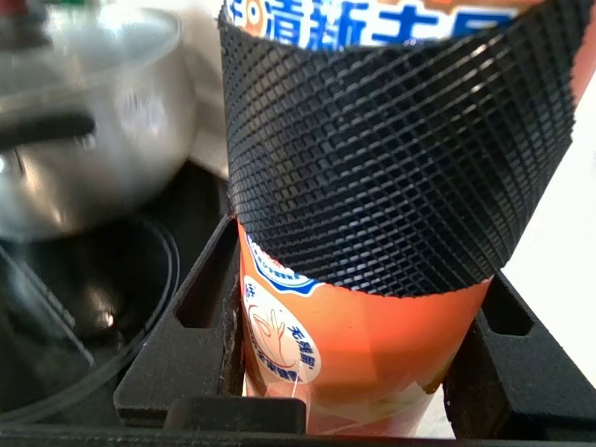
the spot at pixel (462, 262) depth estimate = 0.066 metres
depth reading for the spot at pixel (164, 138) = 0.348 metres
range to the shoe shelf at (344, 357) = No shoe shelf visible
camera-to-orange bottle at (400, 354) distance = 0.077 metres
